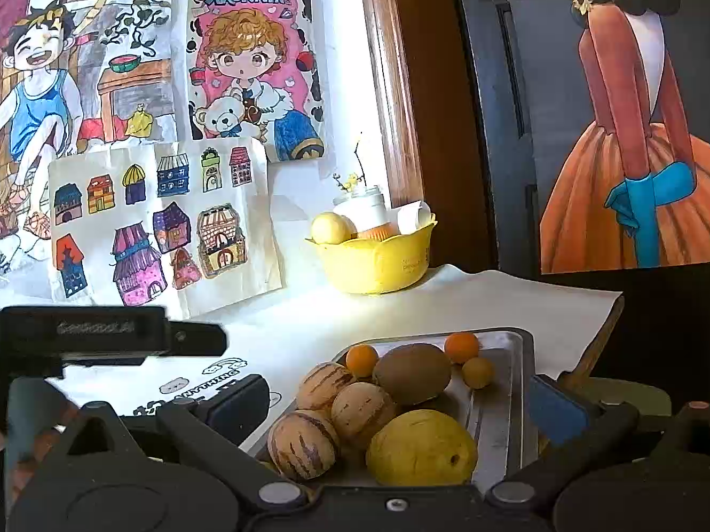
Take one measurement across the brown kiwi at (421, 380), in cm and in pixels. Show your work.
True span ≈ 5.4 cm
Endpoints: (392, 349), (437, 397)
Span in pixels = √((437 − 392)² + (397 − 349)²) = 66 px
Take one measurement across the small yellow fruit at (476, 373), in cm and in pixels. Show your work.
True span ≈ 2.8 cm
Endpoints: (462, 378), (494, 367)
Span in pixels = √((494 − 462)² + (378 − 367)²) = 34 px
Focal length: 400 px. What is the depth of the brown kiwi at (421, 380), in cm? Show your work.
Depth = focal length × true span ÷ span in pixels = 400 × 5.4 ÷ 66 = 32.7 cm
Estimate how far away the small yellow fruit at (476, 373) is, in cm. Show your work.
Depth = focal length × true span ÷ span in pixels = 400 × 2.8 ÷ 34 = 32.9 cm
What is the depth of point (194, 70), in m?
0.498
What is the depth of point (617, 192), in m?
0.794
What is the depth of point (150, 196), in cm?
47.5
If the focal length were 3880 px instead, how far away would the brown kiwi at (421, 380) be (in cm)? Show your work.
Depth = focal length × true span ÷ span in pixels = 3880 × 5.4 ÷ 66 = 317.5 cm
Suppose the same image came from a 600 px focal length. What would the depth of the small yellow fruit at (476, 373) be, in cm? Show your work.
Depth = focal length × true span ÷ span in pixels = 600 × 2.8 ÷ 34 = 49.4 cm
